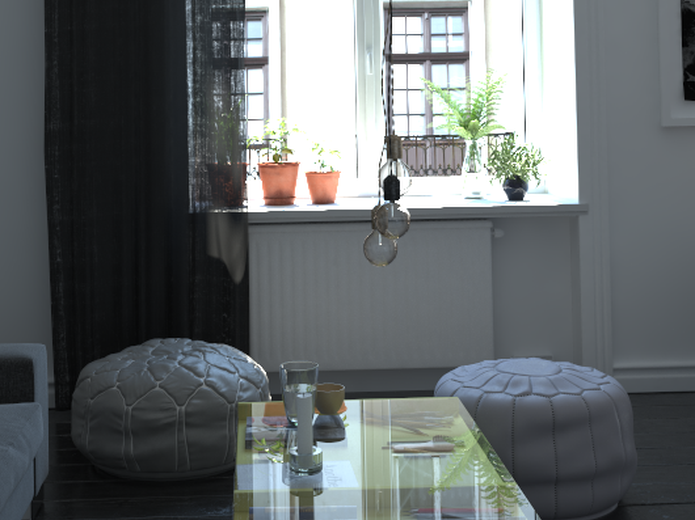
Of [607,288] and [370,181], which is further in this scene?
[370,181]

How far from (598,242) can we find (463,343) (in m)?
0.68

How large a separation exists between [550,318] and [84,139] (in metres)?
2.05

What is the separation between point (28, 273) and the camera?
465 centimetres

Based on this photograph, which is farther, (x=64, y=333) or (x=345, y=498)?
(x=345, y=498)

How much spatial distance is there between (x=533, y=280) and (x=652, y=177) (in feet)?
2.12

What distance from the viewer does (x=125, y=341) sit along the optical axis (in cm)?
457

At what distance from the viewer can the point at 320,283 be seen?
4.77m

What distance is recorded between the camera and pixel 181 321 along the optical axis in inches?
179

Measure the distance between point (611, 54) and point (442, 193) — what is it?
0.99 meters

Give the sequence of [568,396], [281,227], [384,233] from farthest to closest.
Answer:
[281,227], [568,396], [384,233]

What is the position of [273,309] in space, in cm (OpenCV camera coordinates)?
(-30, 20, 477)

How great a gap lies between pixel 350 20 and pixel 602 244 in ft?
4.74

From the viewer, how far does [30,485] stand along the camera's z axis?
3.39 meters

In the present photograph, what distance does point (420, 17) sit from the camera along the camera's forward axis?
511 cm

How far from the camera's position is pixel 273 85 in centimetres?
510

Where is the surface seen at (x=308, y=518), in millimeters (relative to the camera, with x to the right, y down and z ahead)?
(-333, 2102, 10067)

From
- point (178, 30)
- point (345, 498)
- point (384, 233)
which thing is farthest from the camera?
point (345, 498)

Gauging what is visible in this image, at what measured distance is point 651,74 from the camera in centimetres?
474

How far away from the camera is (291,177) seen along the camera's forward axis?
4857 millimetres

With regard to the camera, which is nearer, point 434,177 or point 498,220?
point 498,220

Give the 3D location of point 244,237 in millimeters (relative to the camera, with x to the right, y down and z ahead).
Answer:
(-402, -88, 4547)

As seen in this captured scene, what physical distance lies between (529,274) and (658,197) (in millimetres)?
615
